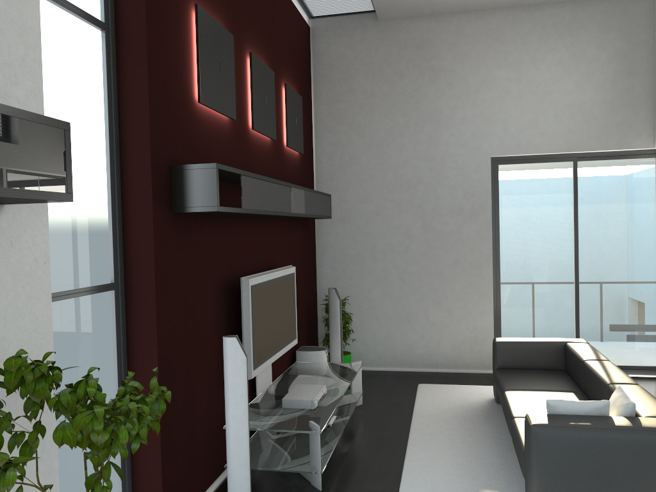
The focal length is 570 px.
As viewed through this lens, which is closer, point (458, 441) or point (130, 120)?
point (130, 120)

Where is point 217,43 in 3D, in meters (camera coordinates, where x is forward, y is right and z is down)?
(4.23, -0.82, -1.51)

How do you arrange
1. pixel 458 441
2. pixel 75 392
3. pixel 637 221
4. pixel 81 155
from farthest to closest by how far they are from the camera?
pixel 637 221 > pixel 458 441 > pixel 81 155 > pixel 75 392

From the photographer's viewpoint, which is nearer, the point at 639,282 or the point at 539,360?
the point at 539,360

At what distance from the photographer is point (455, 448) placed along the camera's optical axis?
186 inches

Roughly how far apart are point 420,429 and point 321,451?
1195 mm

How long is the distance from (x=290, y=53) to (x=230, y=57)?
211 cm

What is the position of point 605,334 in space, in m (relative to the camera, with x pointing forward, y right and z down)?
(6.95, 3.39, 1.08)

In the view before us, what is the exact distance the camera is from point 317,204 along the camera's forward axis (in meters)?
6.29

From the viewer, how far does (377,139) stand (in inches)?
288

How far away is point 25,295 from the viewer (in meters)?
2.33

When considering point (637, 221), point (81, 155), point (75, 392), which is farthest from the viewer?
point (637, 221)

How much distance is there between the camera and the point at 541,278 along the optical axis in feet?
23.1

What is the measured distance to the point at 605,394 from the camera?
4232mm

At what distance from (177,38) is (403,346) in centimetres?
490

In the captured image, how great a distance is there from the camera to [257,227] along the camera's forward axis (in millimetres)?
5219

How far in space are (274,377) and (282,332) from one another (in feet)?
2.07

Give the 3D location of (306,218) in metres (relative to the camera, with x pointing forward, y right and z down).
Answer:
(6.26, -0.24, -0.31)

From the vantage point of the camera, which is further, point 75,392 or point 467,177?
point 467,177

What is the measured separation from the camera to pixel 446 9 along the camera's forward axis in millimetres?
6963

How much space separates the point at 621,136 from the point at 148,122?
18.6 ft

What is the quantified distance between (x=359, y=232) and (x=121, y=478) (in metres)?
5.79

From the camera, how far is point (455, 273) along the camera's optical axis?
23.5ft
